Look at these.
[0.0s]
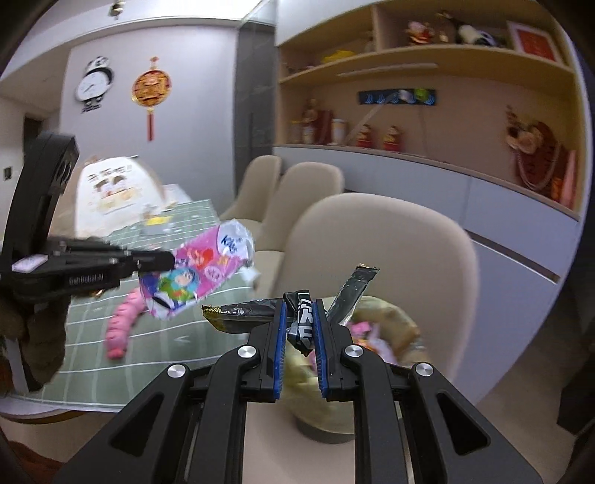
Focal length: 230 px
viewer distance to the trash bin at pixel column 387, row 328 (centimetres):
38.8
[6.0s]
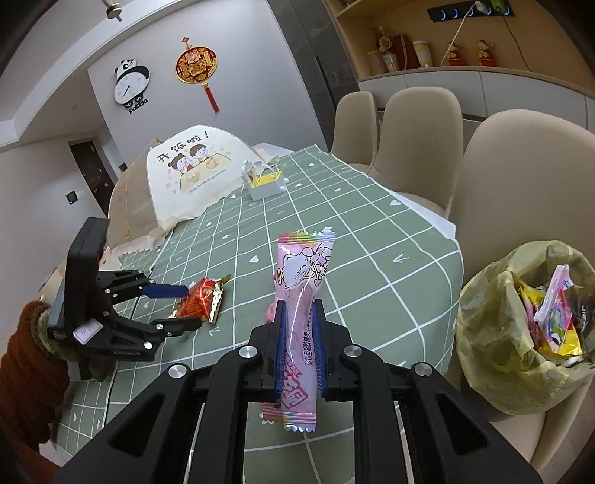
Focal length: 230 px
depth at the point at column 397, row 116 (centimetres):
75.0
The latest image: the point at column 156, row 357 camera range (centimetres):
20.8
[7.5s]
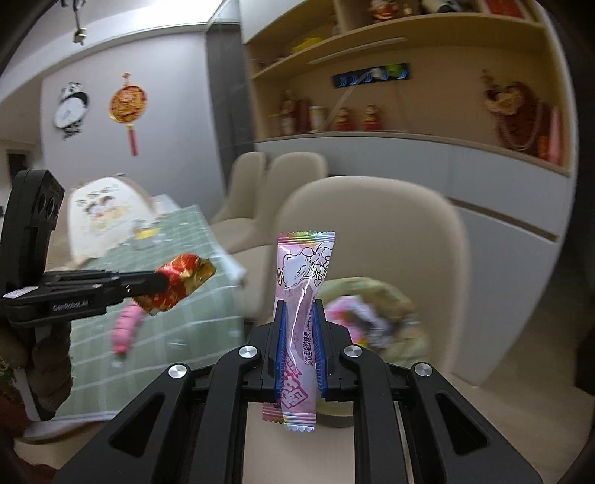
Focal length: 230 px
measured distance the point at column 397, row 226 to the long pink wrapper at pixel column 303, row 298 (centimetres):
31.2
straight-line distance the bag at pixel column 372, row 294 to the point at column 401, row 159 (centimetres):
56.3
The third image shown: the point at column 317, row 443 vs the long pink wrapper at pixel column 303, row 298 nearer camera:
long pink wrapper at pixel column 303, row 298
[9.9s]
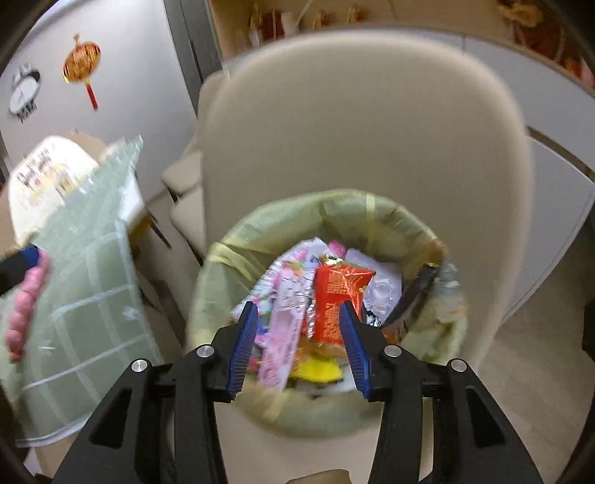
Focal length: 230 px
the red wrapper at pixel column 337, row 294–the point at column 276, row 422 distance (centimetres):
10.5
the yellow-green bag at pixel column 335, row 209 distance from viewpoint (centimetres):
22.3
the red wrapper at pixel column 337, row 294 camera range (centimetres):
17.7
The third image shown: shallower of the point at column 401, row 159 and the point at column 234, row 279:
point at column 234, row 279
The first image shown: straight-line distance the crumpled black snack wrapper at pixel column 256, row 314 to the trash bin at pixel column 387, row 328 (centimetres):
34.0
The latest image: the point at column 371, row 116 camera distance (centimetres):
18.0
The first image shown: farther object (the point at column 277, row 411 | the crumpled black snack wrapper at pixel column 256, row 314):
point at column 277, row 411
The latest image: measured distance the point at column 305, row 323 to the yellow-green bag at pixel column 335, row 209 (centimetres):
11.4
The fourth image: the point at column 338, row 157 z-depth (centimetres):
21.4
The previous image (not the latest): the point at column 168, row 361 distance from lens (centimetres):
22.9
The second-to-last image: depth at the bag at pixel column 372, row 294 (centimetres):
40.4
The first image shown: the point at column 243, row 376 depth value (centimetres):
6.7
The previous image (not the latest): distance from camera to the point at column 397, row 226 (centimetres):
37.3
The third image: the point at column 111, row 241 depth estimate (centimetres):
56.0
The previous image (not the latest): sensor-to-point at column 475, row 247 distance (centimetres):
59.9
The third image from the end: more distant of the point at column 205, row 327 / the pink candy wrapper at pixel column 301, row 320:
point at column 205, row 327
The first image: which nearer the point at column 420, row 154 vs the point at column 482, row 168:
point at column 482, row 168
